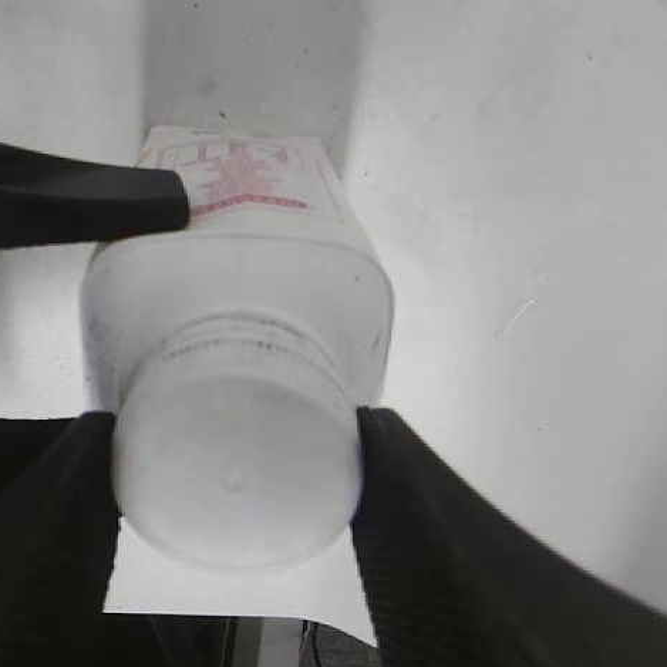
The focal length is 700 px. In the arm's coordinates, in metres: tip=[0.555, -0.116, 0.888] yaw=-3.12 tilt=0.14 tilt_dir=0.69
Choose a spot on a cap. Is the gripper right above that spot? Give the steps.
Cap: pixel (235, 477)
Going straight down, the gripper lands at: (238, 462)
Offset right in the image ≈ 0.000 m
Offset up in the image ≈ 0.011 m, after correcting for the viewing angle (in raw pixels, the point is below the landing spot)
Image right, in the arm's axes = (cos(yaw), sin(yaw)) = (cos(-3.12), sin(-3.12)) = (-1.000, -0.022)
Image up, in the arm's axes = (-sin(yaw), cos(yaw)) = (0.022, -1.000)
Move = offset right · image right + offset up · image up = 0.000 · (-1.000, -0.022) + 0.011 · (0.022, -1.000) = (0.000, -0.011) m
Goal = tip + move = (0.555, -0.116) + (0.000, -0.011) = (0.555, -0.127) m
Length of the move = √(0.000² + (-0.011)²) = 0.011 m
Lined up (within 0.02 m)? 0.011 < 0.02, so yes
